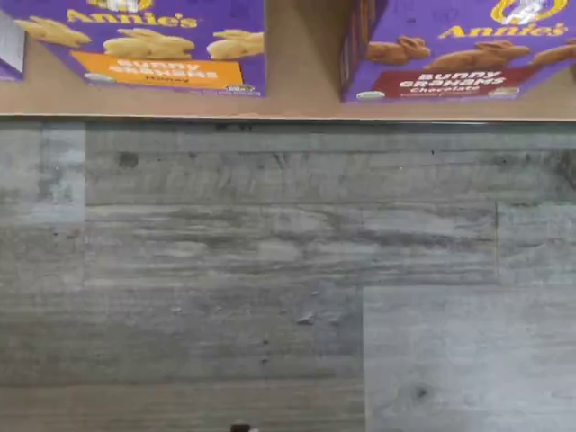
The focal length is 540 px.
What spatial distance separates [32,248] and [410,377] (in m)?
0.355

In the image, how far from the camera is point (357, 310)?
491mm

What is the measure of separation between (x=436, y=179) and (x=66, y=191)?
1.093 feet

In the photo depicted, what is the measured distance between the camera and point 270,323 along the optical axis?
487 mm

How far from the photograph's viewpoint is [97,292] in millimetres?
482

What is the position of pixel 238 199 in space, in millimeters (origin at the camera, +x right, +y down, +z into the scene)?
(-52, -24, 491)

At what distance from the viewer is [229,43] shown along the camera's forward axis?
1.024ft

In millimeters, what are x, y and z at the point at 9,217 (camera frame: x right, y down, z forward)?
(-252, -7, 481)

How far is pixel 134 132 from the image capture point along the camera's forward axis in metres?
0.490

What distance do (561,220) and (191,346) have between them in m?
0.355

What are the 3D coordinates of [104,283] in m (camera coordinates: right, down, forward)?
(-0.169, 0.051, 0.482)

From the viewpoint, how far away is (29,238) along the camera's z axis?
48.1cm

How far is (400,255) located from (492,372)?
0.134 meters

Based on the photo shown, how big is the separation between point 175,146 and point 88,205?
3.64 inches

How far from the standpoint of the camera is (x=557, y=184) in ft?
1.654

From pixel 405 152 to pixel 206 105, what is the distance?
18.8cm

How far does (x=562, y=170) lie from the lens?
0.505 m

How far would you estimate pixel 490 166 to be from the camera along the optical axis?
1.646ft
